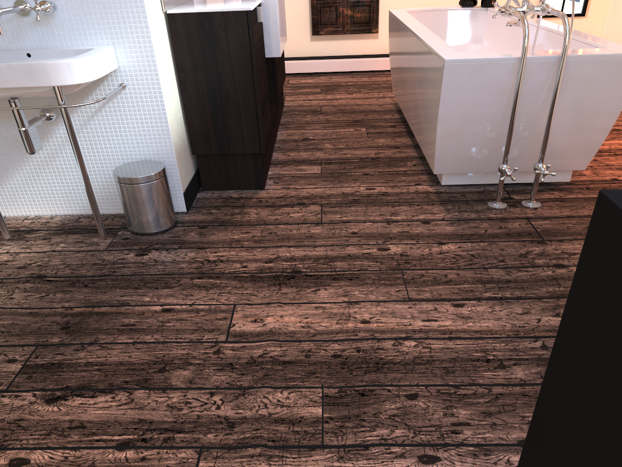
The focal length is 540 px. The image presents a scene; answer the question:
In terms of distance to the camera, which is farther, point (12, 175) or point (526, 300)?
point (12, 175)

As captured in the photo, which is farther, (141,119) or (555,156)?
(555,156)

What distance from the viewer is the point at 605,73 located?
7.27 ft

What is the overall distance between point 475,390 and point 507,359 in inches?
6.9

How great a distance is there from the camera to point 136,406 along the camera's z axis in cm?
148

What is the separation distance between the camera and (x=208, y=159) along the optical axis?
2.70 meters

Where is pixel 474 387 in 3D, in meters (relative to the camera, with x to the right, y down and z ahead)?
(0.46, 0.37, 1.50)

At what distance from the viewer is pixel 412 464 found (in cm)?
129

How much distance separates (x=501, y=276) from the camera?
77.9 inches

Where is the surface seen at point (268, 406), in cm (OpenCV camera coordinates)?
(-12, 41, 147)

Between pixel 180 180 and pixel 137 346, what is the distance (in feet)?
3.33

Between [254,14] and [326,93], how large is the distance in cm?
228

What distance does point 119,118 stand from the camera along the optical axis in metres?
2.33

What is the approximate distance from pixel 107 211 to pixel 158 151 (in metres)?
0.43

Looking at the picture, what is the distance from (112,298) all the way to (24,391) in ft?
1.54

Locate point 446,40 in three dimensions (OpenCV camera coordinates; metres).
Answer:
(1.01, -1.61, 4.04)

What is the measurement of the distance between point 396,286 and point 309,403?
0.64m

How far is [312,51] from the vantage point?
546 centimetres

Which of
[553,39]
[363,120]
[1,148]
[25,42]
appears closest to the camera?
[25,42]

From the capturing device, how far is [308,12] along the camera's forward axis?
5.27m

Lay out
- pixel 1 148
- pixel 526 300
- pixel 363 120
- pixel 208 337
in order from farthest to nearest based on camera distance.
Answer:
pixel 363 120 → pixel 1 148 → pixel 526 300 → pixel 208 337

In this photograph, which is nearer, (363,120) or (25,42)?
(25,42)

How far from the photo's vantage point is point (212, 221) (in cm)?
247
